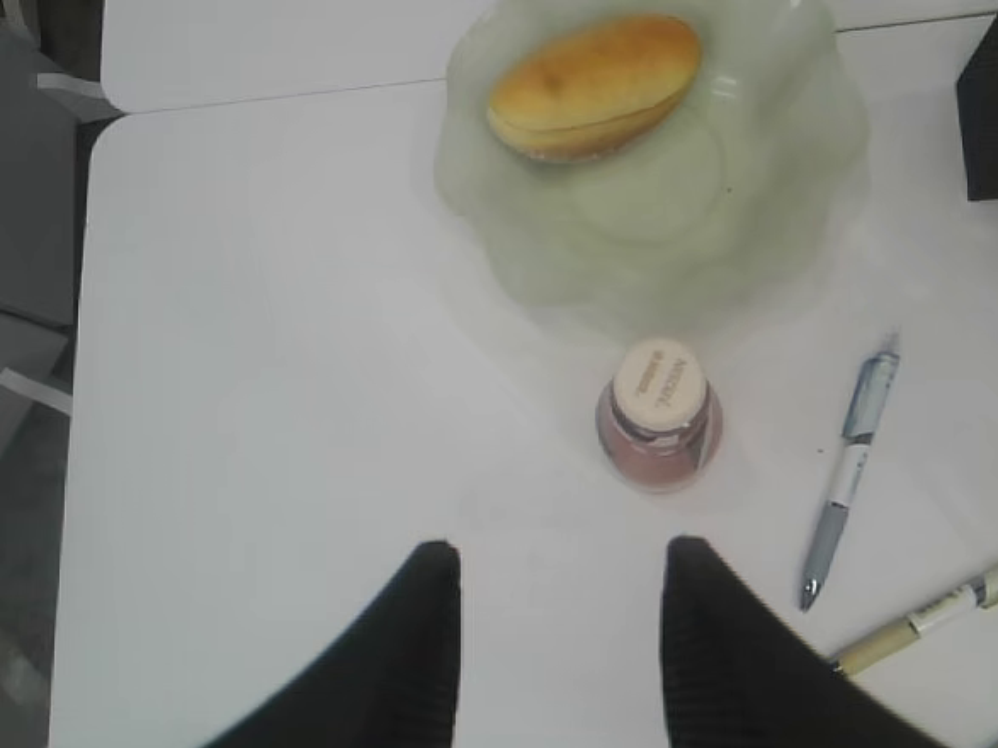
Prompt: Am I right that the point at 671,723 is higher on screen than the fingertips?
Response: no

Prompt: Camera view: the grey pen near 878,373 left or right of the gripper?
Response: right

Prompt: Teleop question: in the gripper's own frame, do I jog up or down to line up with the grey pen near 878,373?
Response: down

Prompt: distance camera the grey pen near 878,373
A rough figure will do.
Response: ~0.43 meters

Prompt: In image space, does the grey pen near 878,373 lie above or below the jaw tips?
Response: above

